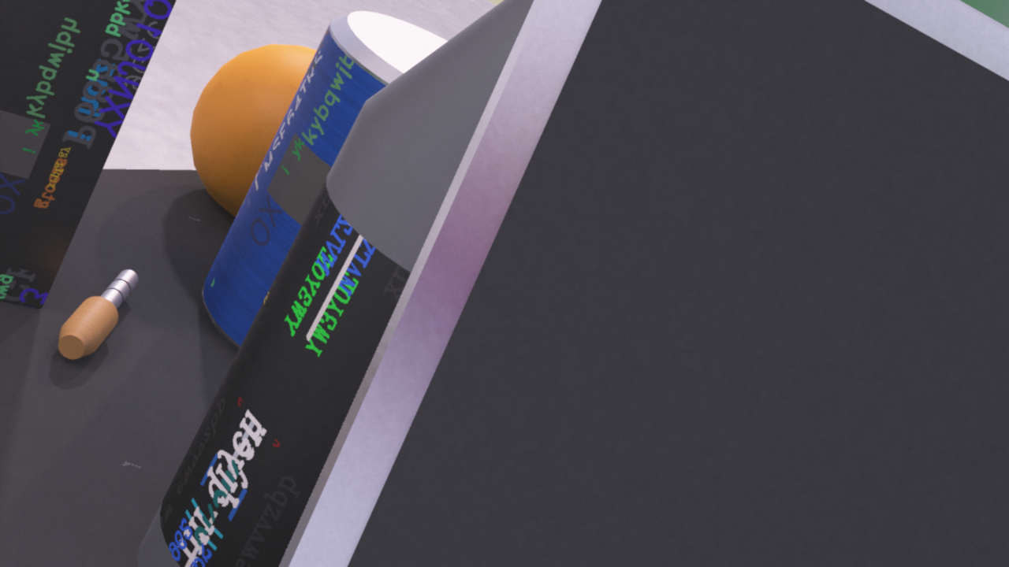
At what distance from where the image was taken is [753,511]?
242 mm

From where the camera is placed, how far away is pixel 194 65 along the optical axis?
3.23 meters

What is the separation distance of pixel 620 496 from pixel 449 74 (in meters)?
0.10

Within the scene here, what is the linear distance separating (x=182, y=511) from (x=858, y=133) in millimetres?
177

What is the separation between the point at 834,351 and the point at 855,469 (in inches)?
0.87

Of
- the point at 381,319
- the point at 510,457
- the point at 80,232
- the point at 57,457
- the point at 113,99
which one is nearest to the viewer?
the point at 510,457

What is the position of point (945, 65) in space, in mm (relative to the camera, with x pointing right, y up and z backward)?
(79, 39, -244)

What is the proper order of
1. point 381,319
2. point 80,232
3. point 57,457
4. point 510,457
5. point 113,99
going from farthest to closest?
point 80,232 > point 113,99 > point 57,457 > point 381,319 > point 510,457

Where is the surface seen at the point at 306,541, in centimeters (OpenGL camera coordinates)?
(-3.3, -4.2, -22.4)

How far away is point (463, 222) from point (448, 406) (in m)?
0.03

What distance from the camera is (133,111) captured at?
282.1cm

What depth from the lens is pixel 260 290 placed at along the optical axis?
1.419 ft

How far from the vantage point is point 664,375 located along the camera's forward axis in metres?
0.24

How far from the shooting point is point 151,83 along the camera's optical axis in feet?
9.85

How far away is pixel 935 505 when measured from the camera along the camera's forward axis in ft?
0.82

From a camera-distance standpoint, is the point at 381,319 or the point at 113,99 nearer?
the point at 381,319

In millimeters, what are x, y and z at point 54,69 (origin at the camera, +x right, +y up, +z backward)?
(-122, 58, -369)

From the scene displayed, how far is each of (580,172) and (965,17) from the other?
0.08m

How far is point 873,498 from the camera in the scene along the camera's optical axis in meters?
0.25

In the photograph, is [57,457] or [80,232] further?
[80,232]

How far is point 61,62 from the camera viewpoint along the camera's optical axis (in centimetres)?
36.8

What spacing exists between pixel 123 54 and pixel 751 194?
0.21 m
